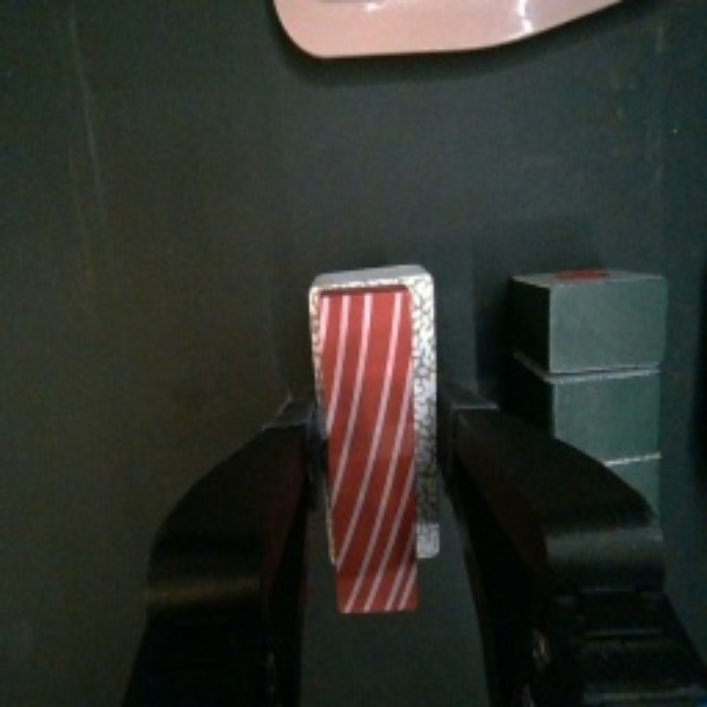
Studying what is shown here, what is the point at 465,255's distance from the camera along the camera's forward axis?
0.600 feet

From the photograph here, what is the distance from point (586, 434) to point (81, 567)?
218mm

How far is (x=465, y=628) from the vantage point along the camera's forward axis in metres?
0.201

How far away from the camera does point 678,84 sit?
176 millimetres

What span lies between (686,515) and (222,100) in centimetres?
24.5

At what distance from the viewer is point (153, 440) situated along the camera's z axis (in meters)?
0.191

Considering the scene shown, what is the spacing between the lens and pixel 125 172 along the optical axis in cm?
17.9

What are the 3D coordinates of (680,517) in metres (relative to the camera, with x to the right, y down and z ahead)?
(0.148, 0.057, 0.196)

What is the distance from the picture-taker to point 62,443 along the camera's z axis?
0.191 metres

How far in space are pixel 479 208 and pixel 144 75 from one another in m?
0.143

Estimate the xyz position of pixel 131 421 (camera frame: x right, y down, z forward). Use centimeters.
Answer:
(-9.9, 2.3, 19.0)

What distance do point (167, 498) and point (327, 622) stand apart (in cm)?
8.5

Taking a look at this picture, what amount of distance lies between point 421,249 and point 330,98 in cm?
6.0

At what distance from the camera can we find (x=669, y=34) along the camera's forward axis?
0.571ft

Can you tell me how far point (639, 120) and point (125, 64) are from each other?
0.694 ft

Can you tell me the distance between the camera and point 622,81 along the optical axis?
17.6 centimetres

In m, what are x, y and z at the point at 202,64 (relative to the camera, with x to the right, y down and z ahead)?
(-0.062, -0.087, 0.175)

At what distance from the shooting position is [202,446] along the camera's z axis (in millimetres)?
192
